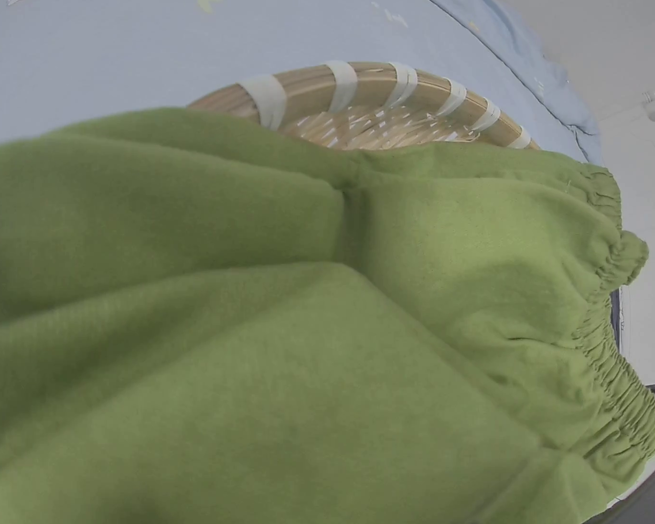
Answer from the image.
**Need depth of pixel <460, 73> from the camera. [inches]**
The depth is 9.0 inches.

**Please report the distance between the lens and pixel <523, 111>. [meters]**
Roughly 0.309 meters.

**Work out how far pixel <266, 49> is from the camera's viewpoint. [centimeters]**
About 12.6 centimeters.

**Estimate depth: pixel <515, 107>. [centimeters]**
Estimated at 29.2 centimeters.

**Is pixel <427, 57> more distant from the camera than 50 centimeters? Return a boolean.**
False

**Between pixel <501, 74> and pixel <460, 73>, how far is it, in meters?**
My estimate is 0.190 meters.

